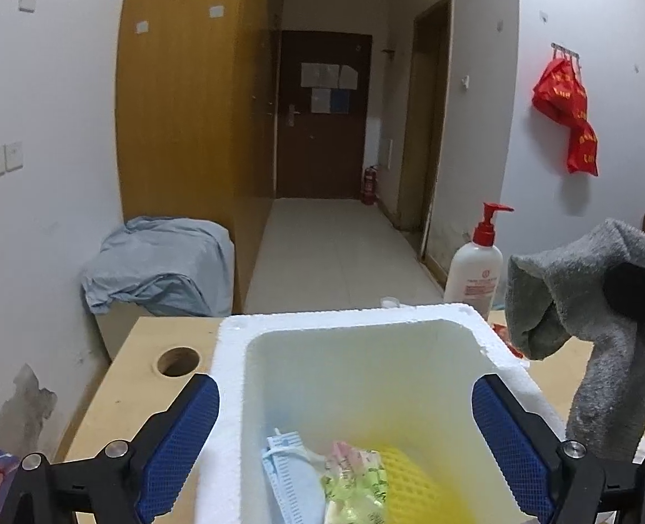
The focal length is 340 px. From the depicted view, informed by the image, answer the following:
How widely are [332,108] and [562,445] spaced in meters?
4.093

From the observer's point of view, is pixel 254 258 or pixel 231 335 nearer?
pixel 231 335

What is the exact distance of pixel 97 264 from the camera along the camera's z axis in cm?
118.5

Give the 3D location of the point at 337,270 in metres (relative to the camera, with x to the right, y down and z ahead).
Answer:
(0.104, 0.058, 2.389)

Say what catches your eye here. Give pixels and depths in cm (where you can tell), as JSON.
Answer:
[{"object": "green-and-pink snack packet", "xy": [356, 493], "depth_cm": 19.5}, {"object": "white foam box", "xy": [231, 452], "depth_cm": 12.5}, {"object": "limp grey knitted sock", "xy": [615, 340], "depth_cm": 8.3}, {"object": "pale blue face mask", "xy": [298, 507], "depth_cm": 18.7}, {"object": "yellow foam net sleeve", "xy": [418, 496]}]

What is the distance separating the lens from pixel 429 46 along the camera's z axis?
88.90 inches

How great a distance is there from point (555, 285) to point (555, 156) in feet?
5.912

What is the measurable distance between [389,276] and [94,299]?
5.979 feet

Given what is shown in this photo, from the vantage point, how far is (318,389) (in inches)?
8.80

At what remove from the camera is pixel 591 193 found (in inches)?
58.68

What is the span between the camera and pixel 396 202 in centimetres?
319.4

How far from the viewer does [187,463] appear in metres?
0.080

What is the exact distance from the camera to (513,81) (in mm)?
1276

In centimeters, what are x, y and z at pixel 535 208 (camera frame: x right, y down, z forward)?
(110.1, -29.5, 151.9)

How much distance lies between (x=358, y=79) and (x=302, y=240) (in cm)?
216.6

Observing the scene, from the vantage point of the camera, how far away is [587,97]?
49.59 inches

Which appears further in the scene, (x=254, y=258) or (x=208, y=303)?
(x=254, y=258)

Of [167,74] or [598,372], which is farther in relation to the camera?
[167,74]
